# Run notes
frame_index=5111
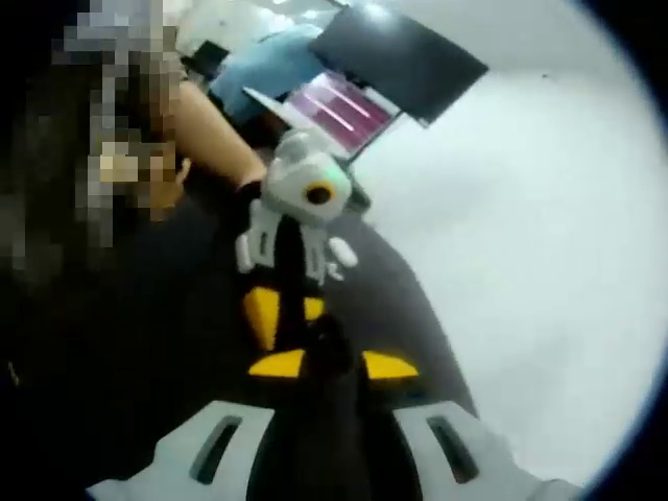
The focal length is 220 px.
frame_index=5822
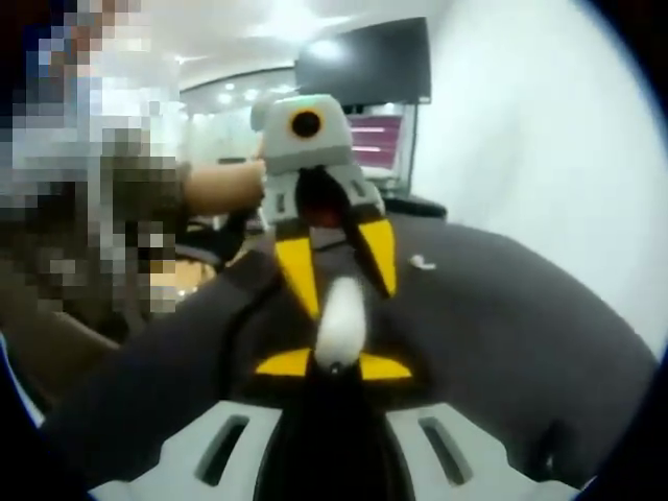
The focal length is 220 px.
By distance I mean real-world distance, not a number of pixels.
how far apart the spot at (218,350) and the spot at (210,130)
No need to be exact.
357 cm

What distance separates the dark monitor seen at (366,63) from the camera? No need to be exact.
59 cm

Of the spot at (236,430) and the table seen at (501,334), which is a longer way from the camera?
The table seen at (501,334)

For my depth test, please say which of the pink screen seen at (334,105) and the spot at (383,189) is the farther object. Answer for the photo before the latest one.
The spot at (383,189)

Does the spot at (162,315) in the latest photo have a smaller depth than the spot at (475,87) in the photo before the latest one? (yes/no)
Yes

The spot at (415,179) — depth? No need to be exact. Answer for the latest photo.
219 cm

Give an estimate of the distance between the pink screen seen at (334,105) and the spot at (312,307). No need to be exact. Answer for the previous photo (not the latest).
80 cm

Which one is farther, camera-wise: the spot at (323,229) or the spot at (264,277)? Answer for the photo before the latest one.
The spot at (323,229)

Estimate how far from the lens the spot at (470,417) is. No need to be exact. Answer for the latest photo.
7 cm

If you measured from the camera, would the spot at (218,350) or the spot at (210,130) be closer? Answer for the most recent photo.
The spot at (218,350)

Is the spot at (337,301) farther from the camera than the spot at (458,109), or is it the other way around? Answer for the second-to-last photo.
The spot at (458,109)

